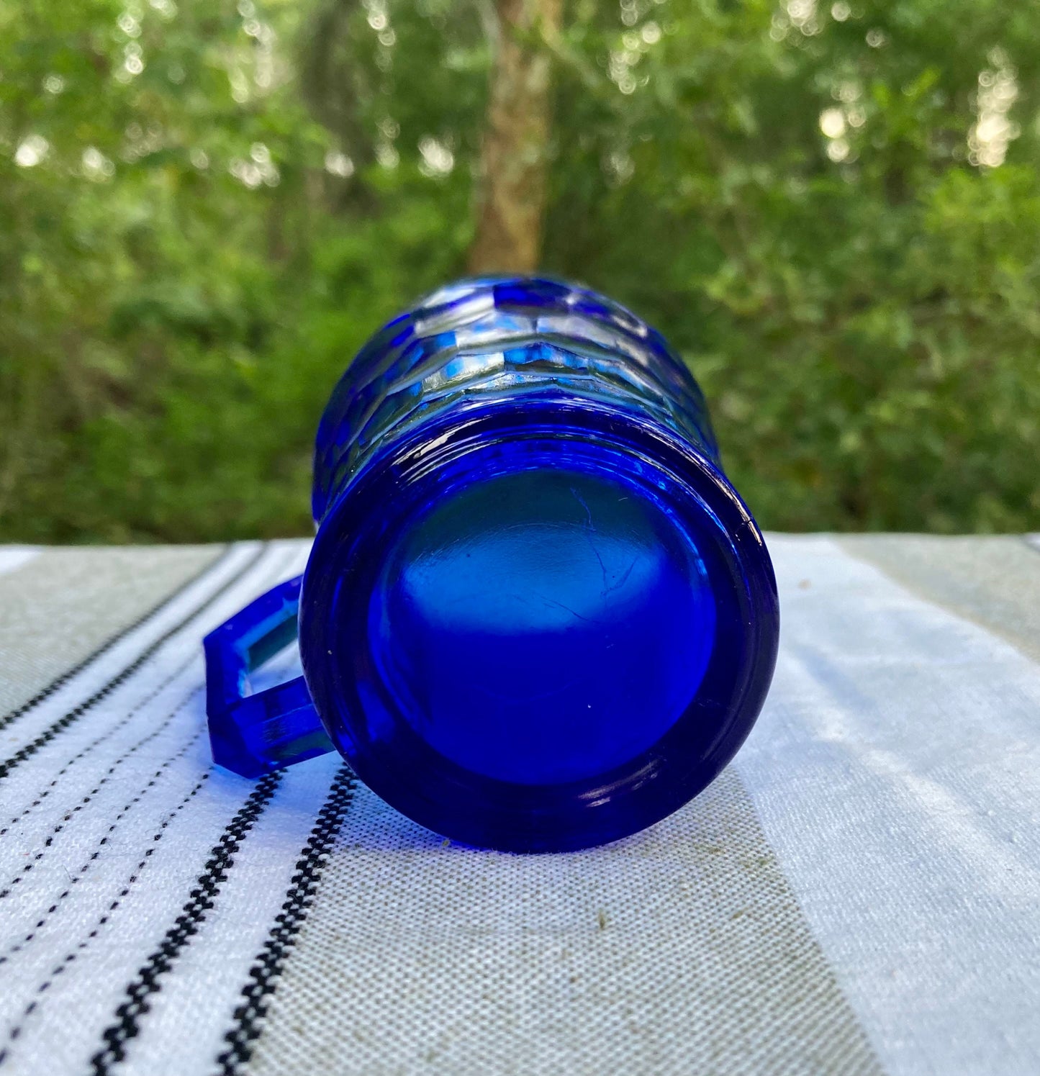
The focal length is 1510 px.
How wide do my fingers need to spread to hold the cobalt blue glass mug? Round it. About 8 centimetres across.
